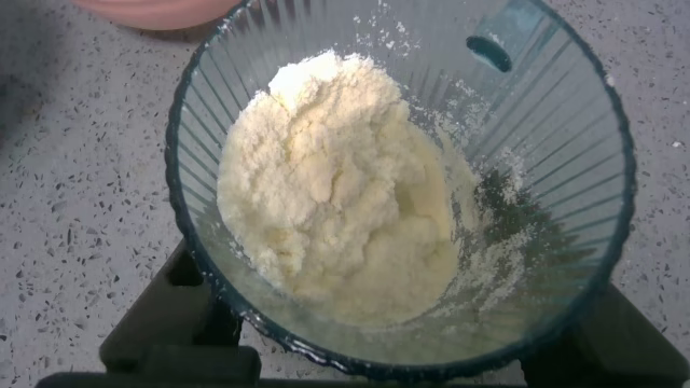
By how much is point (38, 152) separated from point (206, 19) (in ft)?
0.368

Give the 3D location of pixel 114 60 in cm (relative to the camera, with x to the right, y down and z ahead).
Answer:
(-13.2, -8.0, 20.2)

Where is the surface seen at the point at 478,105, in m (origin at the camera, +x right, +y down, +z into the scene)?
(0.043, -0.029, 0.110)

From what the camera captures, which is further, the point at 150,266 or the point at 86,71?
the point at 86,71

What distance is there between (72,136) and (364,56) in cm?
16.7

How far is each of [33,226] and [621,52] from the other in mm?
333

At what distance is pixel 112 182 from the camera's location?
0.176 m

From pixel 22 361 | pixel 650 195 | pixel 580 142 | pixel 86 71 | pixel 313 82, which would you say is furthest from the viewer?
pixel 86 71

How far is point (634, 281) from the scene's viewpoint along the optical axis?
0.524 ft

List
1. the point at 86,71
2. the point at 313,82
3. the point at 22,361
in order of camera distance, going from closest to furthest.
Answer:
the point at 313,82 < the point at 22,361 < the point at 86,71

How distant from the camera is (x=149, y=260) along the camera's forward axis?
16.2 centimetres

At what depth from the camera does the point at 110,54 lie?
0.203m

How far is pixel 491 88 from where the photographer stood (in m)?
0.106

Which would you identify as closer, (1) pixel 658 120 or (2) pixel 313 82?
(2) pixel 313 82

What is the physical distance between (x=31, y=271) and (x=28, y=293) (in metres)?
0.010

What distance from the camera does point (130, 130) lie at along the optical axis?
18.6cm

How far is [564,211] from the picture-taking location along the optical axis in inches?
3.48

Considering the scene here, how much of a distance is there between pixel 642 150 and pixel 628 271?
0.224ft

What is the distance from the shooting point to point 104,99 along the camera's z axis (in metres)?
0.193

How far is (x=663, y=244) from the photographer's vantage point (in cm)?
16.6

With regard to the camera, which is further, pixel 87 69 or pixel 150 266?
pixel 87 69

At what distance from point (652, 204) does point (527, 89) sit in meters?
0.131

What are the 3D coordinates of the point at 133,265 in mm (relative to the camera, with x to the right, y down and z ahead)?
(-97, 31, 161)
